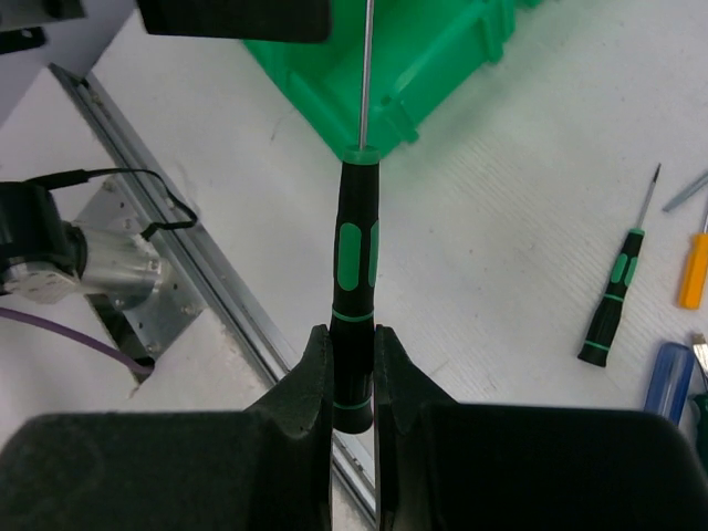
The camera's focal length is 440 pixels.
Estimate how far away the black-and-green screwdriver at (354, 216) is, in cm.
11.8
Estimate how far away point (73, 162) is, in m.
0.501
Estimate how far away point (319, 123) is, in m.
0.353
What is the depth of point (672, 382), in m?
0.275
